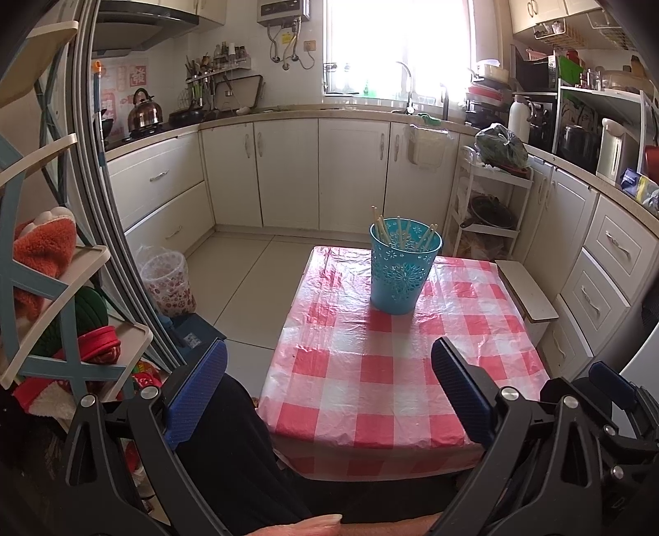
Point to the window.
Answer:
[395,45]

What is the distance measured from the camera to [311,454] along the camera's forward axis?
1.002 ft

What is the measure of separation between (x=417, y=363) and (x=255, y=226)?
1.429 meters

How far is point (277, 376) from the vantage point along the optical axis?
1.220ft

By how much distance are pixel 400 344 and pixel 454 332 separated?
124 mm

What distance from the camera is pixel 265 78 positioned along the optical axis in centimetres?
145.0

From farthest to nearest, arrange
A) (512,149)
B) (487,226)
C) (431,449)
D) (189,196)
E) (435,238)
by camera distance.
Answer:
(189,196) → (487,226) → (512,149) → (435,238) → (431,449)

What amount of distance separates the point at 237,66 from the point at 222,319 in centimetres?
170.2

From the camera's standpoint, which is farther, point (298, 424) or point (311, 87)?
point (311, 87)

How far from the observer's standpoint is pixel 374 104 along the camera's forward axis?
151.1 cm

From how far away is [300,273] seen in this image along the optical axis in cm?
131.9

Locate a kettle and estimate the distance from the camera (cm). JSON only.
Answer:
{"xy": [144, 112], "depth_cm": 97.8}

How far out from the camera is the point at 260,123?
3.941 ft

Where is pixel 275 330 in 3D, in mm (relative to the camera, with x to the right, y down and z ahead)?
(-214, 259, 1014)

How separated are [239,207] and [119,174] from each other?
0.840 meters

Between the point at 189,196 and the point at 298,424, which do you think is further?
the point at 189,196

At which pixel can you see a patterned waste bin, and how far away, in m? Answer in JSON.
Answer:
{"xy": [166, 280], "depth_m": 0.875}

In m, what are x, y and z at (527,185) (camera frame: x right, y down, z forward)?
(0.954, -0.395, 0.884)

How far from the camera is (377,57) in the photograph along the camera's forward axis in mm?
1319

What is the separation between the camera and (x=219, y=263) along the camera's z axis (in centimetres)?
138.7
